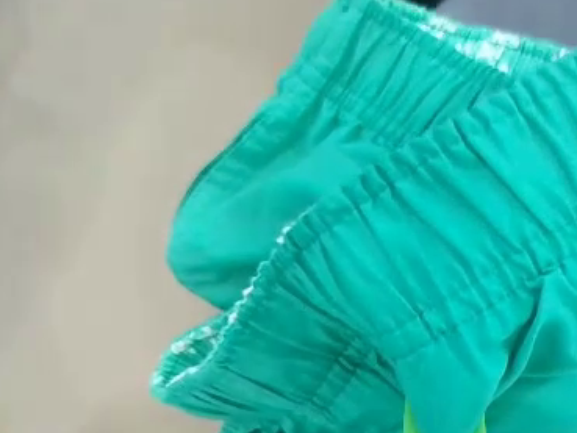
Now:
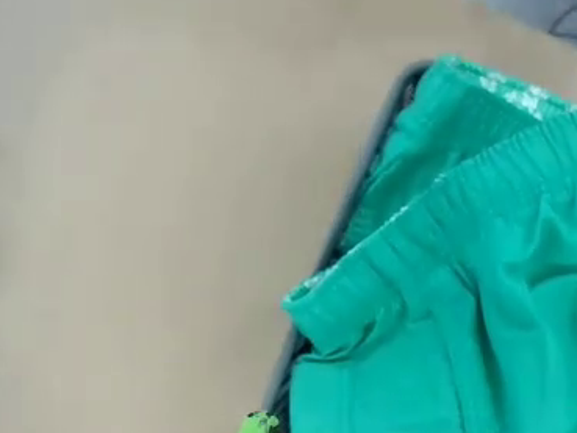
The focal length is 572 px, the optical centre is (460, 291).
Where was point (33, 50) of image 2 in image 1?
[113, 41]
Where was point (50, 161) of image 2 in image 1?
[120, 154]
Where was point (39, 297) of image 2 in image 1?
[90, 279]
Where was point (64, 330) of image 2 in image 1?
[112, 313]
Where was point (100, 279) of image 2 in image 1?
[157, 272]
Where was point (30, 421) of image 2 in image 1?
[60, 391]
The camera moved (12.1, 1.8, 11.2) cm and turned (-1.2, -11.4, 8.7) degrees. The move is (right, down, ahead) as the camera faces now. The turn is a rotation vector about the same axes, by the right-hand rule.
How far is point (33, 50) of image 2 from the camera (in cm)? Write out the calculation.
Match in image 1: (113, 41)
Lens distortion: too large to triangulate
Estimated depth ~ 38.9 cm
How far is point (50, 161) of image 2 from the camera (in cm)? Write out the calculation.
Match in image 1: (120, 154)
Lens distortion: too large to triangulate
Estimated depth ~ 40.0 cm
